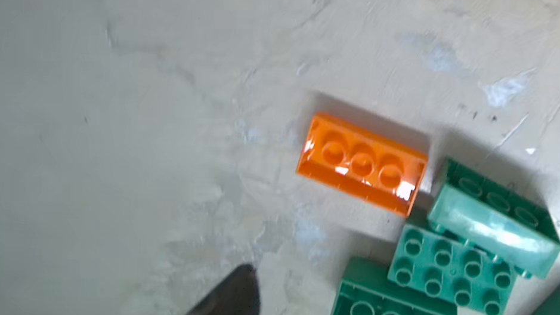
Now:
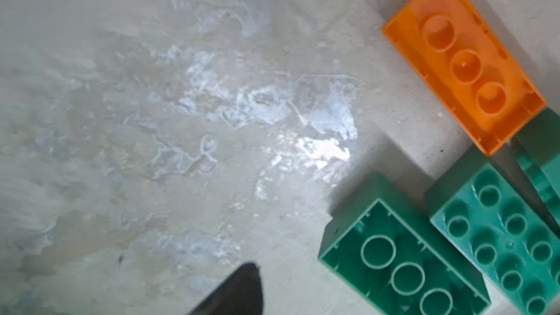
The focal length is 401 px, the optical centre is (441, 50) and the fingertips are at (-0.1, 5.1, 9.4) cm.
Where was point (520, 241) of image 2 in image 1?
[458, 267]
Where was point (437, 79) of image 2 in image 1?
[352, 180]
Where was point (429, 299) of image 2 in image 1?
out of view
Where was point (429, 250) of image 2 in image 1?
[392, 300]
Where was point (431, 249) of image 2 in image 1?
[393, 299]
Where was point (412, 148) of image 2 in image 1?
[368, 228]
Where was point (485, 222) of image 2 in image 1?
[428, 263]
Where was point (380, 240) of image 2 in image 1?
[359, 305]
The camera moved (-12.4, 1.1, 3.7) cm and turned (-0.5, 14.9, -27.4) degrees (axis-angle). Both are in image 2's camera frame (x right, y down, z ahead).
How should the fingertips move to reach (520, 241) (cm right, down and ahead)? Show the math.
Same point in image 1: (458, 267)
Lens distortion: small
With the camera's turn undone = (458, 267) rotated by (0.5, -14.9, 27.4) degrees = (248, 232)
Parallax in x = 248 - 520 = -272 px
Pixels from centre = 248 - 441 = -193 px
Depth = (focal length * move right - pixels from centre * move ahead) / parallax = (401 * (-12.4) - (-193) * 3.7) / (-272) = (-4972.4 - (-714.1)) / (-272) = -4258.3 / (-272) = 15.7 cm
Right of the camera: about 3.1 cm
Down from the camera: about 7.0 cm
Offset = (right, down, depth) - fingertips = (3.1, 7.0, 15.7) - (-0.1, 5.1, 9.4) = (3.2, 1.9, 6.3) cm
Is that point where the fingertips would close? no
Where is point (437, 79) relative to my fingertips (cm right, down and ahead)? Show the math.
Same point in image 1: (352, 180)
Lens distortion: small
With the camera's turn undone = (352, 180) rotated by (0.5, -14.9, 27.4) degrees = (180, 103)
Parallax in x = 180 - 437 = -257 px
Pixels from centre = 180 - 441 = -261 px
Depth = (focal length * move right - pixels from centre * move ahead) / parallax = (401 * (-12.4) - (-261) * 3.7) / (-257) = (-4972.4 - (-965.7)) / (-257) = -4006.7 / (-257) = 15.6 cm
Right of the camera = (x - centre x) * depth / focal length = (437 - 441) * 15.6 / 401 = -0.2 cm
Down from the camera = (y - centre y) * depth / focal length = (79 - 50) * 15.6 / 401 = 1.1 cm
Offset = (right, down, depth) - fingertips = (-0.2, 1.1, 15.6) - (-0.1, 5.1, 9.4) = (-0.1, -4.0, 6.2) cm
Is that point where the fingertips would close? no
